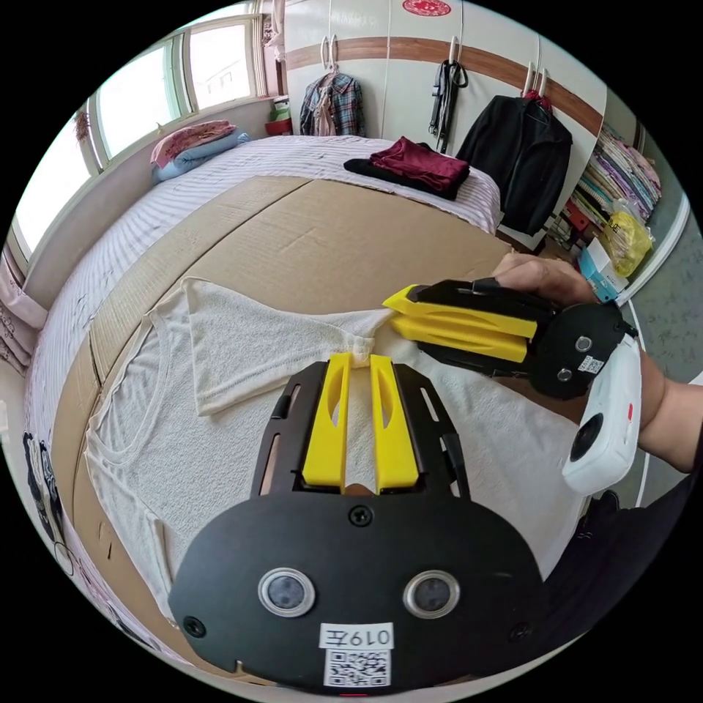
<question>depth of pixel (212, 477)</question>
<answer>Depth: 185 millimetres.</answer>
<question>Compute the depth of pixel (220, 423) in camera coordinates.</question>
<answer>212 millimetres from the camera.</answer>
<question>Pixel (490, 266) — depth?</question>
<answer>The depth is 330 millimetres.</answer>
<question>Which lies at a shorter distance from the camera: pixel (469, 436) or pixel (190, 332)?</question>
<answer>Pixel (469, 436), I think.</answer>
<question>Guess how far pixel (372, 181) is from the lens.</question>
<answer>About 513 millimetres from the camera.</answer>
